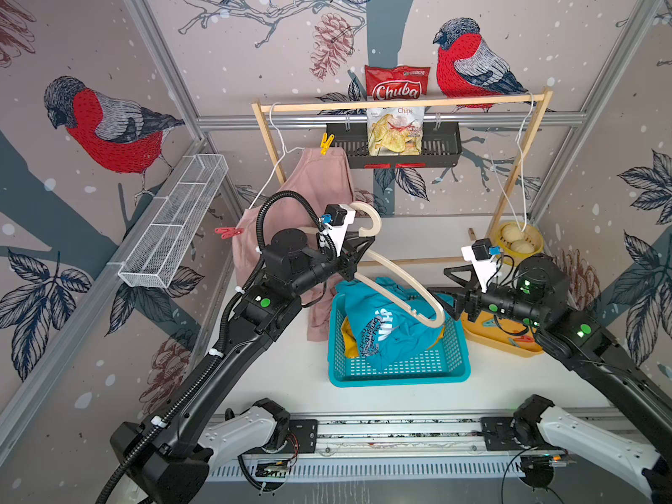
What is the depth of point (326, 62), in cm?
85.5
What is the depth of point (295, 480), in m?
0.700
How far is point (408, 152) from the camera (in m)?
0.893
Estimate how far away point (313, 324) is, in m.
0.928
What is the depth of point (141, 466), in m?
0.362
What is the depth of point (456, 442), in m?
0.741
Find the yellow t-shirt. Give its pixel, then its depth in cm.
(350, 335), 85.4 cm
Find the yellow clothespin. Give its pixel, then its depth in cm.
(326, 141), 78.3 cm
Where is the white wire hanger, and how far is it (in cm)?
(532, 98), 62.3 cm
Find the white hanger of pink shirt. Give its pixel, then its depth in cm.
(286, 150), 68.3 cm
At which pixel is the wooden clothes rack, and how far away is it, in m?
(260, 108), 0.612 m
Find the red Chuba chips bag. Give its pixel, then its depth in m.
(392, 132), 0.871 m
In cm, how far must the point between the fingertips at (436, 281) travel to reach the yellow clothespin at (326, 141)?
44.7
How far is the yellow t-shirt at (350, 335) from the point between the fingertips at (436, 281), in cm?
34.1
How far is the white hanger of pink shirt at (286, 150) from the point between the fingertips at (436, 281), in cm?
43.7
